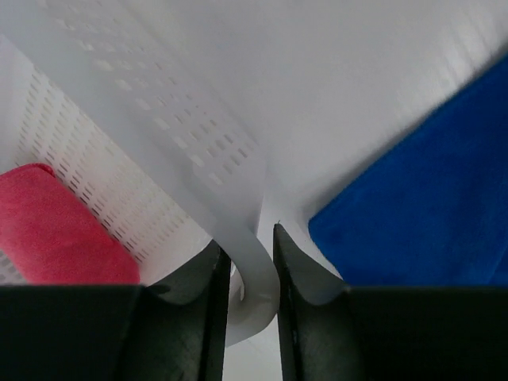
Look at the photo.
1. The blue towel @ (422, 220) stays put; to reach it, must the pink-red towel @ (53, 240) move farther from the camera or closer to it?
A: closer B: farther
A
2. choose one, left or right: which side of the pink-red towel @ (53, 240) is the blue towel @ (422, 220) on in the picture?
A: left B: right
B
